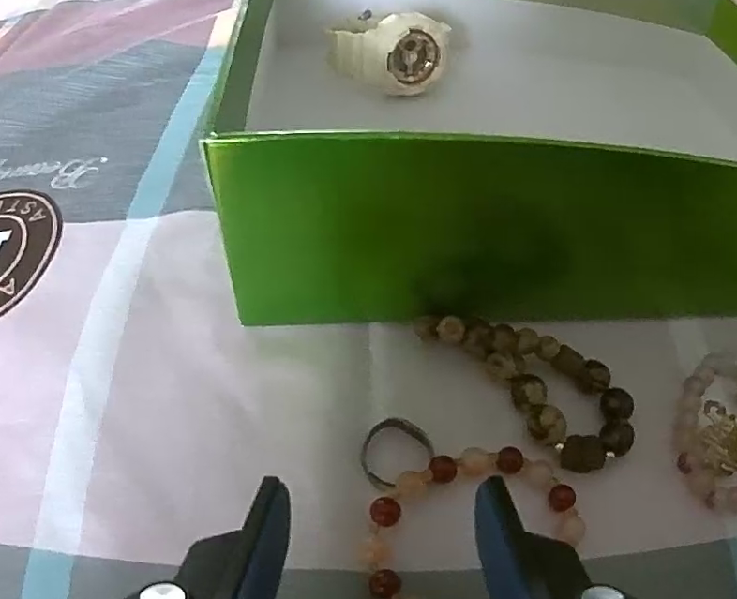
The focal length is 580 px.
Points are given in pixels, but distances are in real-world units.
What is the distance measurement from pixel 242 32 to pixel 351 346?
4.40 inches

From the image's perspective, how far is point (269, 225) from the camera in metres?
0.15

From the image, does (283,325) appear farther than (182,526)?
Yes

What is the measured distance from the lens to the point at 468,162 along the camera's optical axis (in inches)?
5.40

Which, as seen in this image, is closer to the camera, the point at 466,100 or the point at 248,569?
the point at 248,569

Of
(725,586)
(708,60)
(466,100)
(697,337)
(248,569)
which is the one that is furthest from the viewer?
(708,60)

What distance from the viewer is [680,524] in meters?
0.15

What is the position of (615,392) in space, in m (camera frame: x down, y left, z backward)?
(0.028, -0.078, -0.169)

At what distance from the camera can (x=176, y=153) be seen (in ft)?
0.81

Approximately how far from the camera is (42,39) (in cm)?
34.1

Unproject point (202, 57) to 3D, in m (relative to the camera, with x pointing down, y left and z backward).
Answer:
(-0.142, 0.097, -0.307)

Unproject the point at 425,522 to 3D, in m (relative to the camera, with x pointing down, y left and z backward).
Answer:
(0.060, -0.015, -0.147)

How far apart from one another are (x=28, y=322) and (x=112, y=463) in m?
0.07

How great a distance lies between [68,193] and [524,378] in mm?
202

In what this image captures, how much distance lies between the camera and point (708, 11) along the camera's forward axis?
11.35 inches

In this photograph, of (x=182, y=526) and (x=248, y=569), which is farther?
(x=182, y=526)

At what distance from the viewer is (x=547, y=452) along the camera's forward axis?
16.2 cm

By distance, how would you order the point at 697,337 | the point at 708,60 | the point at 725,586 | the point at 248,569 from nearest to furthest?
1. the point at 248,569
2. the point at 725,586
3. the point at 697,337
4. the point at 708,60

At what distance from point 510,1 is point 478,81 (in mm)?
57

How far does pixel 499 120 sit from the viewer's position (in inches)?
10.63

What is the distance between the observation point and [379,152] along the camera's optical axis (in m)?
0.13

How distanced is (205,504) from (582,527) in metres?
0.11

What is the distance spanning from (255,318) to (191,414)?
3.7cm
